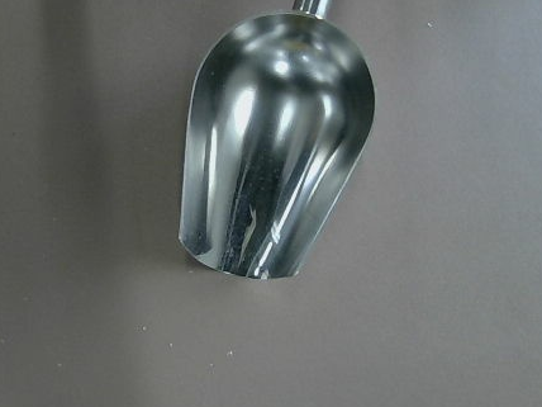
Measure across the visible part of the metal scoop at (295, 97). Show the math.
Physical size ≈ 9.7 cm
Edges: (192, 86), (373, 106)
Size in the image = √((373 − 192)² + (106 − 86)²) = 182 px
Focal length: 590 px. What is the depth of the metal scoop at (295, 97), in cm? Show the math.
Distance = focal length × physical size / size in the image = 590 × 9.7 / 182 = 31.4 cm
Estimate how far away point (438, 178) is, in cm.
35.1
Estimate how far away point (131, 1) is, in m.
0.347
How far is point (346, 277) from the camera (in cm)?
35.1
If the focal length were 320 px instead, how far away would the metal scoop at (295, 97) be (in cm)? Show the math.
Distance = focal length × physical size / size in the image = 320 × 9.7 / 182 = 17.1 cm
